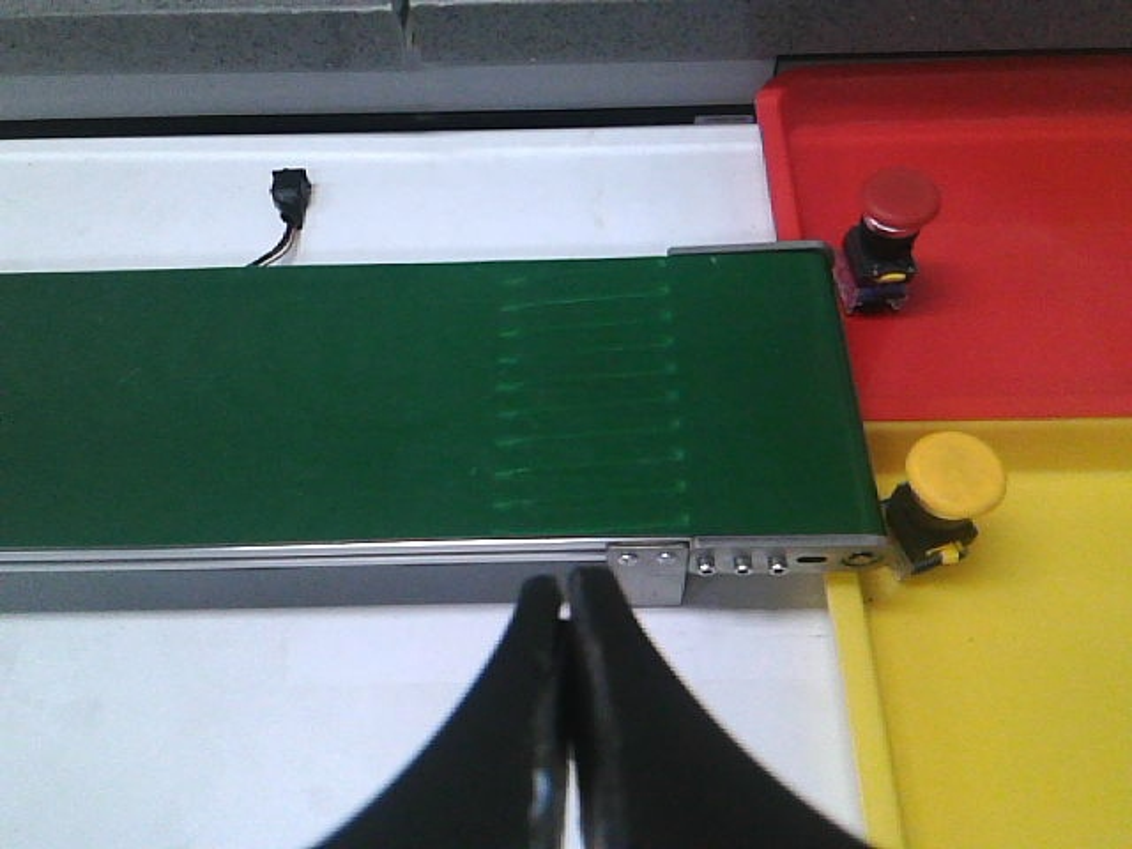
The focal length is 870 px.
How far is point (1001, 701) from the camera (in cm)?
36.8
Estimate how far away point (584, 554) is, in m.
0.35
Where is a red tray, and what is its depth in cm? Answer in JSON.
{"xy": [1012, 328], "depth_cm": 47.2}
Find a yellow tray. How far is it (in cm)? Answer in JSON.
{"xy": [987, 664], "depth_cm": 37.6}
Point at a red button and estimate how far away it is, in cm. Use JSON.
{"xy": [897, 195], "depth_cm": 42.3}
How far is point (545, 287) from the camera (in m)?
0.41
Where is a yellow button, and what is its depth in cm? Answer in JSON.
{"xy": [957, 476], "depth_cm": 34.4}
